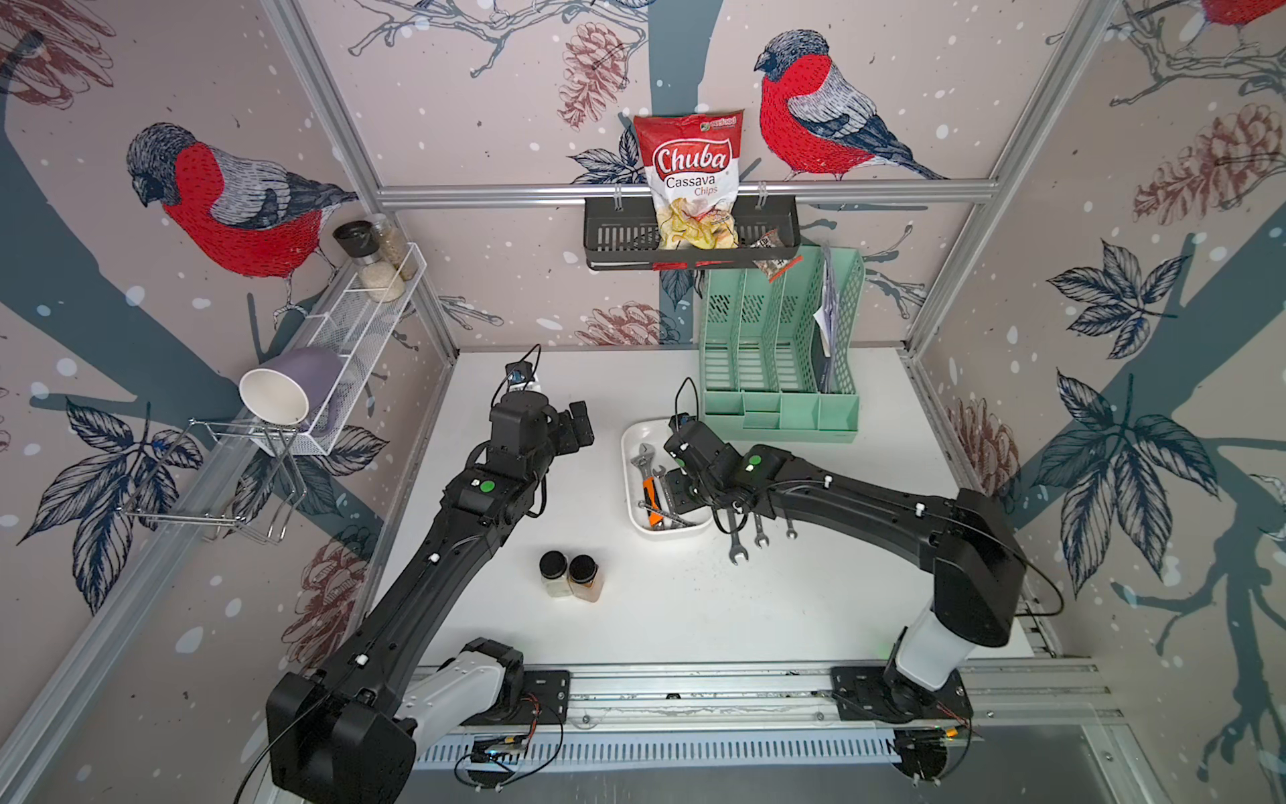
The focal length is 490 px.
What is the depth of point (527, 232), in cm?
102.9
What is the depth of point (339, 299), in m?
0.819
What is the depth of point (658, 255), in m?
0.923
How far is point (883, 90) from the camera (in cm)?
84.5
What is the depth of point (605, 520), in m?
0.941
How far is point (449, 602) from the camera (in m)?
0.478
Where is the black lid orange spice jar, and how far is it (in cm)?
(585, 581), 77.4 cm
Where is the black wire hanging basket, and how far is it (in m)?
(619, 232), 0.965 m
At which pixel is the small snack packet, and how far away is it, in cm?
(772, 268), 91.5 cm
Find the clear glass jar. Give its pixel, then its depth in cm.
(392, 244), 86.4 cm
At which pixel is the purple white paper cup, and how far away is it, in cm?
(282, 391), 62.0 cm
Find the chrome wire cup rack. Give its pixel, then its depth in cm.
(242, 482), 67.4 cm
